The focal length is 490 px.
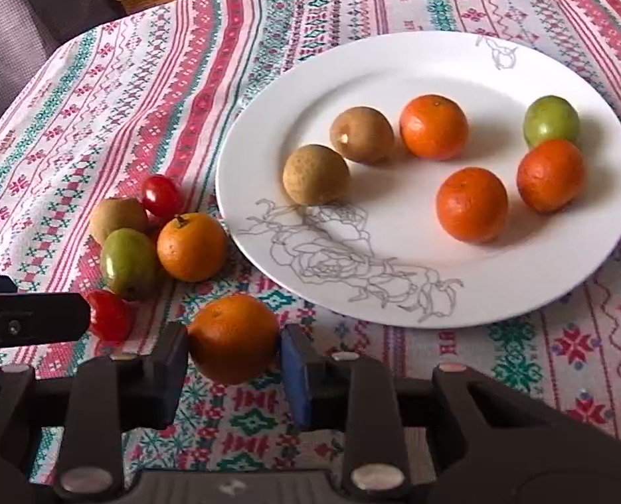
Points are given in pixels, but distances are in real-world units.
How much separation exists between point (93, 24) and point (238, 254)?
50.1 cm

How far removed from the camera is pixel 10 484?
0.05 meters

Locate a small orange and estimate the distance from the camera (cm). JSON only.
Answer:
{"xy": [234, 337], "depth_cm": 13.9}

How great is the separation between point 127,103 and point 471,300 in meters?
0.28

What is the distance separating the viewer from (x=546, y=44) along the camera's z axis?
0.28 meters

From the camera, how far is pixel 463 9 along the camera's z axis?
322 mm

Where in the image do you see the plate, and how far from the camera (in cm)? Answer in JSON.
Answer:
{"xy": [370, 303], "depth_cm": 17.6}

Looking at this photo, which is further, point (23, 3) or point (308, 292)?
point (23, 3)

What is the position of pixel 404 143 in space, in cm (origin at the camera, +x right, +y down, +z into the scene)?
(4.5, -5.0, 22.6)

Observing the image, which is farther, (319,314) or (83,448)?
(319,314)

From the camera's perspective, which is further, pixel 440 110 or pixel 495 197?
pixel 440 110

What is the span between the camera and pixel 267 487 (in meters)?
0.06

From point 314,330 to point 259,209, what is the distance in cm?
6.2

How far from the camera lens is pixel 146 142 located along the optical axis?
0.29 meters

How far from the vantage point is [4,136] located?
33.5 centimetres

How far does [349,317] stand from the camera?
0.19m

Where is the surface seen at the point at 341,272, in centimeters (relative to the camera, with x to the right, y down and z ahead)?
(1.2, 0.8, 18.9)

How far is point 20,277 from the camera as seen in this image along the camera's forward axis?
0.767 ft

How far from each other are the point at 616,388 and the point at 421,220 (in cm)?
10.8
